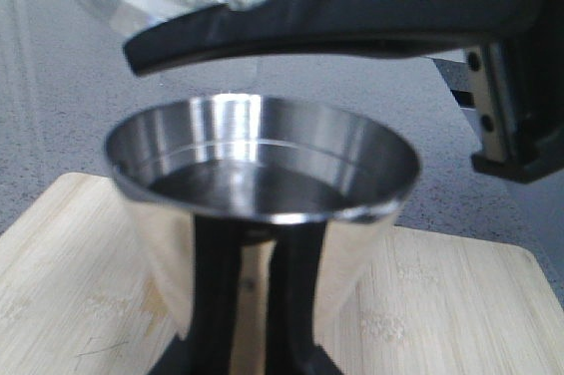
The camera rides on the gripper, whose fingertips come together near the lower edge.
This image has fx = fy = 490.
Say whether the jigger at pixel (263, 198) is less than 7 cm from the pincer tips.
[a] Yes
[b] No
a
